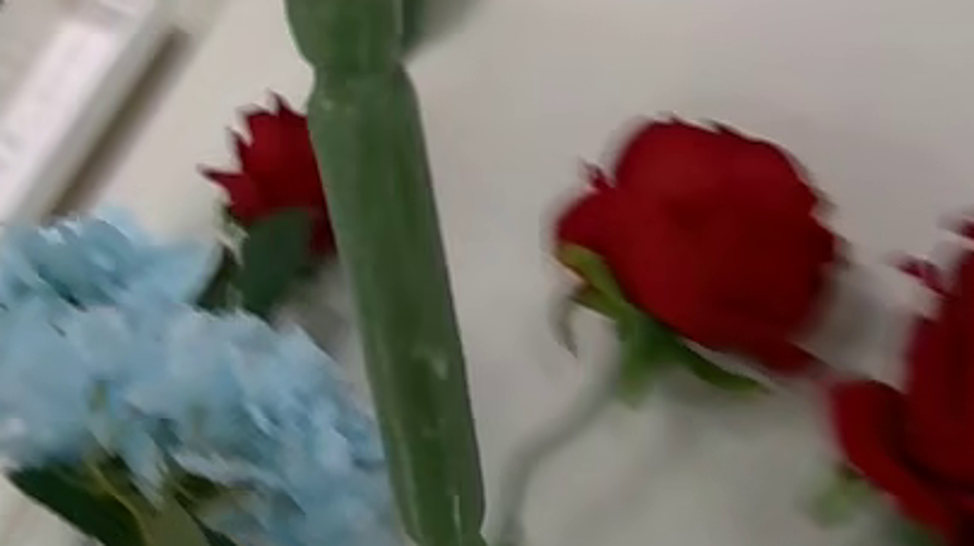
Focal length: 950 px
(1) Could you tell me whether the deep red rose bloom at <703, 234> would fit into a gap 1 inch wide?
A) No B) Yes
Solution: A) No
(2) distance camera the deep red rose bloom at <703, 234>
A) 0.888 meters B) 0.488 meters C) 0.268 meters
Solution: C) 0.268 meters
